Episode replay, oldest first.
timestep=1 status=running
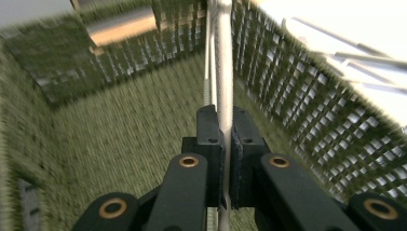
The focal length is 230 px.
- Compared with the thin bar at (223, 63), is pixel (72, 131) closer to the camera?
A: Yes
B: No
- B: No
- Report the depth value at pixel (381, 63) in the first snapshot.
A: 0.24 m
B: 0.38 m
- B: 0.38 m
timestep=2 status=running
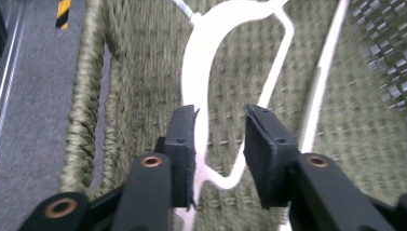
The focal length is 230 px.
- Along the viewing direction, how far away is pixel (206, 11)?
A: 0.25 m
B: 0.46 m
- A: 0.25 m
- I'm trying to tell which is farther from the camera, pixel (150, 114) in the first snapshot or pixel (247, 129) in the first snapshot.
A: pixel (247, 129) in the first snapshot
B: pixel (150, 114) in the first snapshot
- B: pixel (150, 114) in the first snapshot
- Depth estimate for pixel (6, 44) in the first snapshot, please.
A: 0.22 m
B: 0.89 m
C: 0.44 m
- A: 0.22 m
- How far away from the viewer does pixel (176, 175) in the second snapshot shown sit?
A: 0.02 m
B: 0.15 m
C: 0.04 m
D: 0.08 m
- D: 0.08 m
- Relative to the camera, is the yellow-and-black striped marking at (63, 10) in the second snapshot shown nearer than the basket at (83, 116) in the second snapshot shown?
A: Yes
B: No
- B: No
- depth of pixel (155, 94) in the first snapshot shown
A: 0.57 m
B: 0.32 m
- B: 0.32 m
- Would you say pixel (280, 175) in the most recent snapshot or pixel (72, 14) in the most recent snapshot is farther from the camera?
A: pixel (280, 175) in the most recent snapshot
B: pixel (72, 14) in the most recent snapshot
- B: pixel (72, 14) in the most recent snapshot
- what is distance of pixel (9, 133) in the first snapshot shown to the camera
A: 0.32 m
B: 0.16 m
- B: 0.16 m
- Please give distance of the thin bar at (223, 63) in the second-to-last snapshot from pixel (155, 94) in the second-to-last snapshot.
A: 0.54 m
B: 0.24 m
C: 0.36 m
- B: 0.24 m
